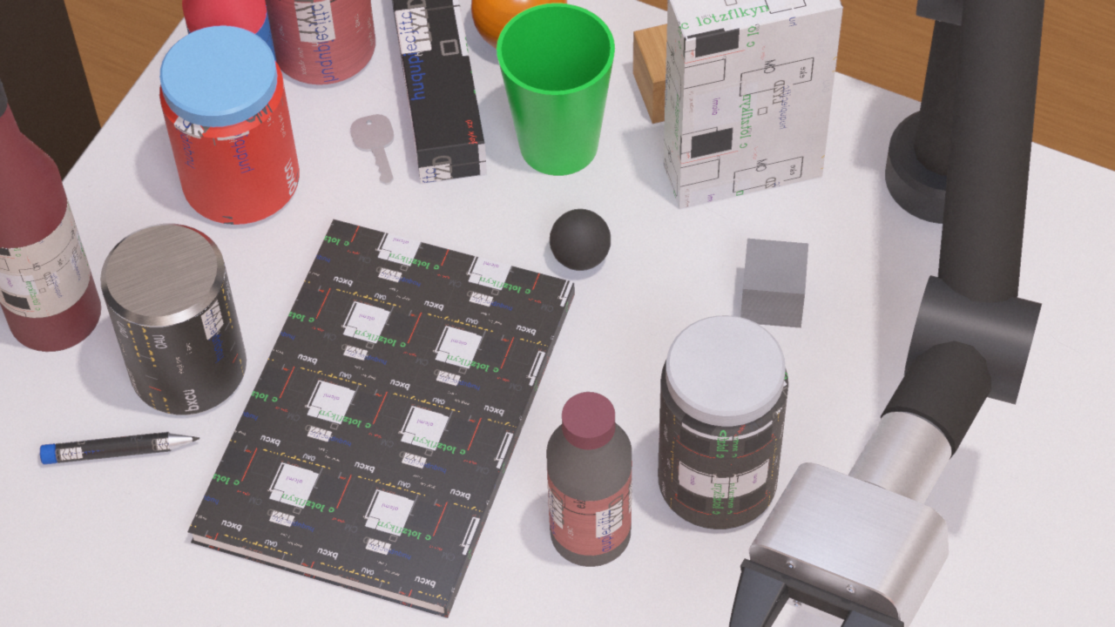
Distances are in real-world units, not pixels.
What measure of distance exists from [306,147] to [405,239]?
113mm

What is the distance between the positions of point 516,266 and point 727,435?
259 mm

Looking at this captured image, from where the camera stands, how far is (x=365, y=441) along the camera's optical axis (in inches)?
57.92

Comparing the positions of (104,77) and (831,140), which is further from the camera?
(104,77)

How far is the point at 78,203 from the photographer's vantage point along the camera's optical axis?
1.59m

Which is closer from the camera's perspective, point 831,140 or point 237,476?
point 237,476

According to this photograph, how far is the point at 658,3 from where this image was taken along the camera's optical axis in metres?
2.77

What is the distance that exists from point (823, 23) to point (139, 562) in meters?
0.52

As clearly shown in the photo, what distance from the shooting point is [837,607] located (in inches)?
48.16

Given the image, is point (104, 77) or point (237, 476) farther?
point (104, 77)

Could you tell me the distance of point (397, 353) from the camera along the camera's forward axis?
1.51m

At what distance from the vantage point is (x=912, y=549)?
1216 mm

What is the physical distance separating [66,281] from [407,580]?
0.28m

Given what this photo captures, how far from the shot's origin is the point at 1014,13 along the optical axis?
1.31 metres

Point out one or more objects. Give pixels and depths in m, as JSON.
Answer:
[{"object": "marker", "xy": [112, 447], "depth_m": 1.476}, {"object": "cup", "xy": [556, 64], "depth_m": 1.586}]

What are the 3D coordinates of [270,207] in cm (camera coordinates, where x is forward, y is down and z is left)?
(157.0, -6.9, 18.7)

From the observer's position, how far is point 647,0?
9.099 feet

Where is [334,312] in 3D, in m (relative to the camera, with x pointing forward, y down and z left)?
(1.524, -0.001, 0.141)
